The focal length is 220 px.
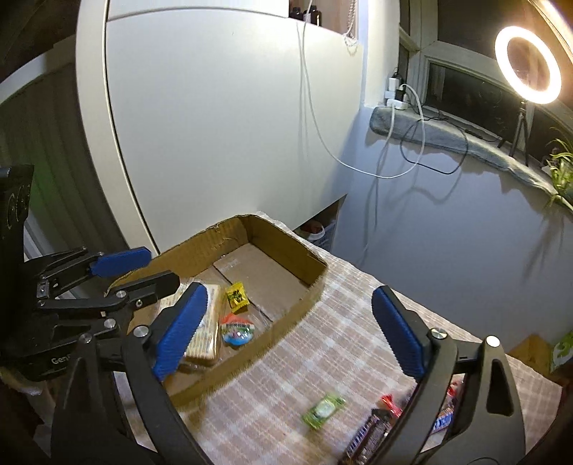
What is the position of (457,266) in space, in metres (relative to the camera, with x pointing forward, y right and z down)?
(0.556, 0.554, 0.131)

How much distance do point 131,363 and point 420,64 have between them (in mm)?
1470

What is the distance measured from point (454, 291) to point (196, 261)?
796 mm

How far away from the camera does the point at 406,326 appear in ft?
0.245

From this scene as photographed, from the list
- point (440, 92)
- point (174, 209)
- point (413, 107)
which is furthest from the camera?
point (440, 92)

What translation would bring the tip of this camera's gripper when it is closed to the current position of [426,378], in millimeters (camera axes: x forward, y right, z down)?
(-82, 43, 12)

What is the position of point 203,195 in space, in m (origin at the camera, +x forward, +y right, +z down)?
(0.355, -0.142, -0.052)

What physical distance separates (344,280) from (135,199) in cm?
33.2

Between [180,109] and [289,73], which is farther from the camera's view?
[289,73]

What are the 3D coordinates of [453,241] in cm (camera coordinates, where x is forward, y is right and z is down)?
(54.2, 51.5, 4.6)

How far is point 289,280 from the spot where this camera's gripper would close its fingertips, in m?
0.194

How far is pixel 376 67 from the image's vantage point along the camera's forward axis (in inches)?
21.03

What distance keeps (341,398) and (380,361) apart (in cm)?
6.8

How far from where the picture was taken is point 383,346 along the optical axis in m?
0.234

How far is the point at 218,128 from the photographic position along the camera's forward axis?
314 mm

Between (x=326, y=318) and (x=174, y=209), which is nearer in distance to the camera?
(x=326, y=318)

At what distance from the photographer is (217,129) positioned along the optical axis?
1.028ft

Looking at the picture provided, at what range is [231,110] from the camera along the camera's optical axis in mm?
314

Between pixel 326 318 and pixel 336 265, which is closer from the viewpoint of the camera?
pixel 326 318

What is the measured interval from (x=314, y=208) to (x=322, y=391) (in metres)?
0.517

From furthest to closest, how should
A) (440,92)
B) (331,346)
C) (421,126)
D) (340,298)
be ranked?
1. (440,92)
2. (421,126)
3. (340,298)
4. (331,346)

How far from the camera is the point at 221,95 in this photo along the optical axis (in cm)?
28.7

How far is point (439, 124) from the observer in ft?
1.495

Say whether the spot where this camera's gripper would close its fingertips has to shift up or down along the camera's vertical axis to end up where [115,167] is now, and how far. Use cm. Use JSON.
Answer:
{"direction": "up", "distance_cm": 11.3}

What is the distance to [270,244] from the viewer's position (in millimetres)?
342

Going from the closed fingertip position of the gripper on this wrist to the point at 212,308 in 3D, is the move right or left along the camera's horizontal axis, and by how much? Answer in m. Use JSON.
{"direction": "left", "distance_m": 0.091}

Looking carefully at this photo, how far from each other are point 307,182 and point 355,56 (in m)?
0.396
